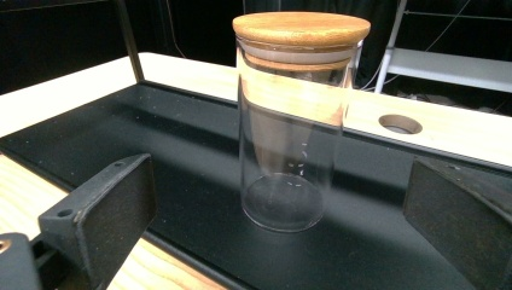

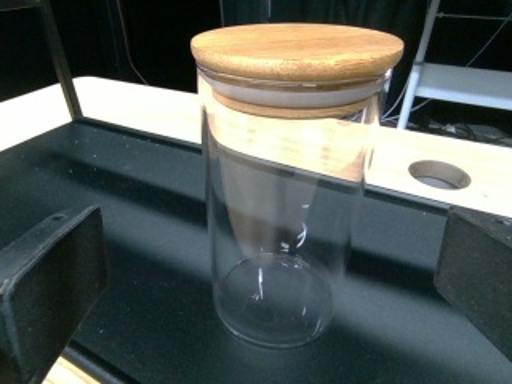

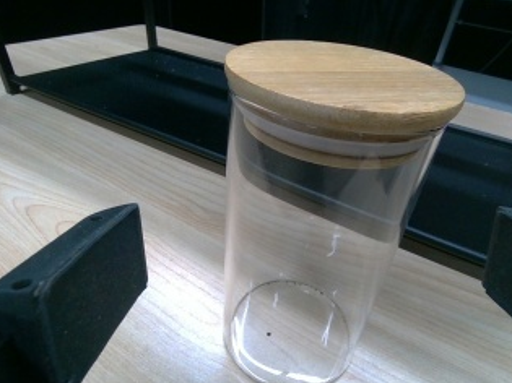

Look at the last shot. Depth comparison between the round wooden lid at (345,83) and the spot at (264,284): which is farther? the spot at (264,284)
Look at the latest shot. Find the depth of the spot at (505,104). 148.8 cm
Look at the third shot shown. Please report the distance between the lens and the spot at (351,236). 9.9 cm
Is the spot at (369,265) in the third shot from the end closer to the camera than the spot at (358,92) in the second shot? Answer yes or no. no
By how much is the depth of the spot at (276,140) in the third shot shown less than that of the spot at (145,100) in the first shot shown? 26.4 cm
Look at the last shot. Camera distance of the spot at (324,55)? 10.8 cm
